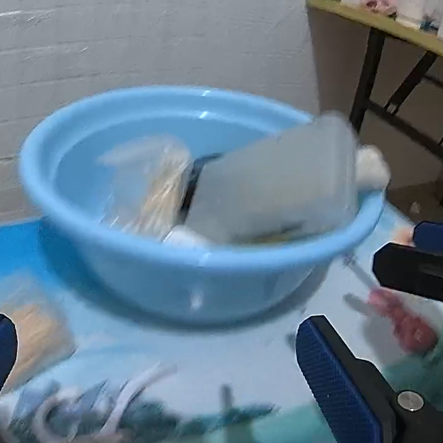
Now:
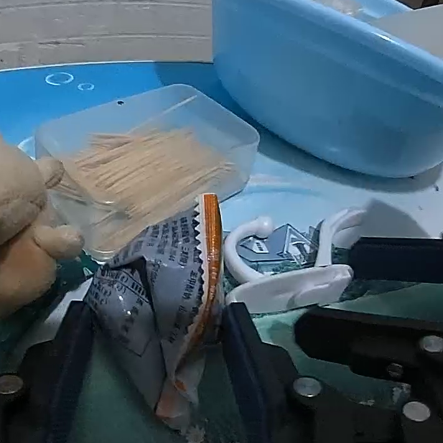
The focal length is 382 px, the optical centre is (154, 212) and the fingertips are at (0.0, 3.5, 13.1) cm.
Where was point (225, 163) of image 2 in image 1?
[62, 331]
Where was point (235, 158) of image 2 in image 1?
[71, 325]
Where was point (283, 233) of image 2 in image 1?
[98, 389]
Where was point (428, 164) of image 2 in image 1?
[270, 300]
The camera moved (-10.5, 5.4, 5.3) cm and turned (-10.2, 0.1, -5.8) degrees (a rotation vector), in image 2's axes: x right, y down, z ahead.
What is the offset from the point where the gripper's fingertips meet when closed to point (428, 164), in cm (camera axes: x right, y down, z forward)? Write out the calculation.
Same point in image 1: (270, 300)
Lens distortion: too large to triangulate
Estimated depth: about 19.6 cm
Right of the camera: about 17.4 cm
Down from the camera: about -3.1 cm
Offset = (right, down, depth) - fingertips = (17.4, -3.1, 19.6) - (0.0, 3.5, 13.1) = (17.4, -6.6, 6.5) cm
If I closed now, would that point be between the fingertips? no
